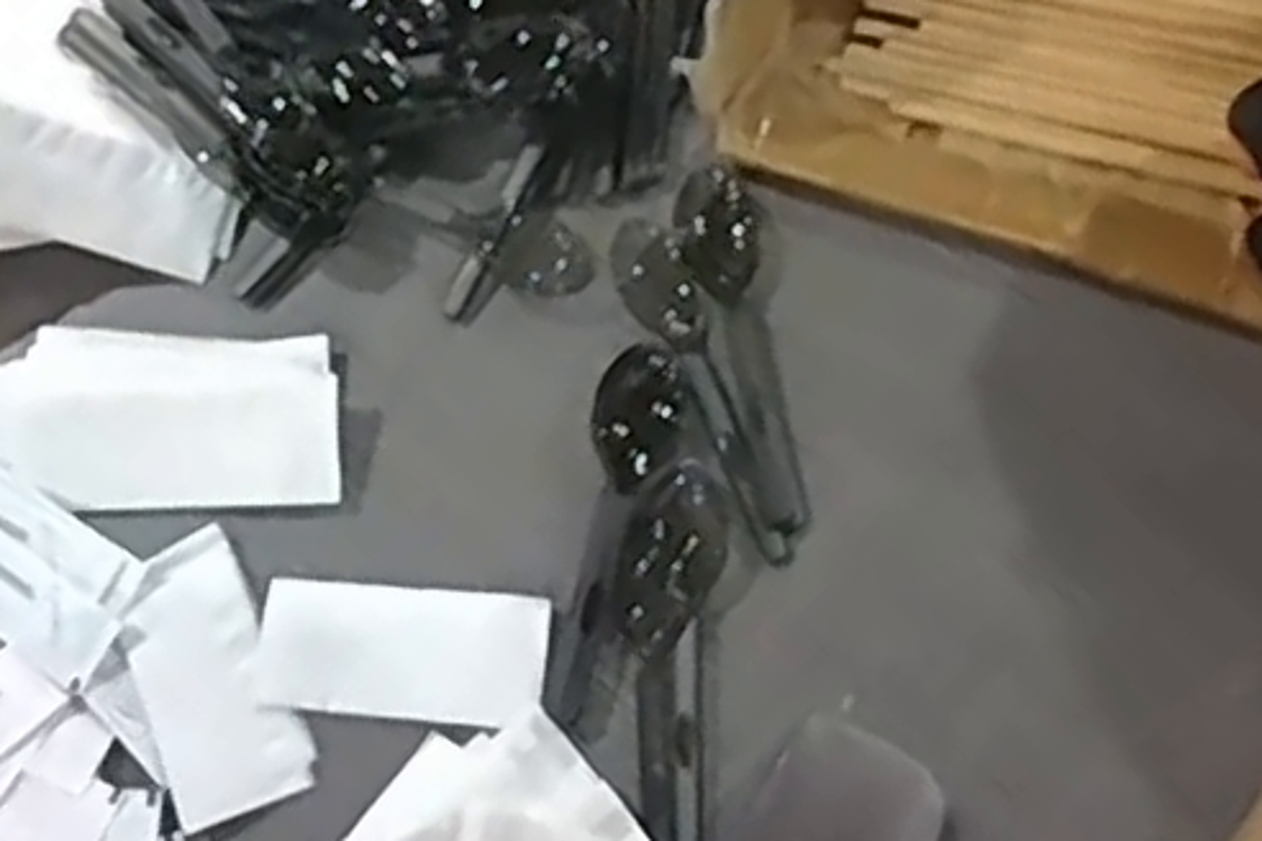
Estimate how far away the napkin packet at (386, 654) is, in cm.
51.3
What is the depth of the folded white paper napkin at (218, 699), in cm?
51.0
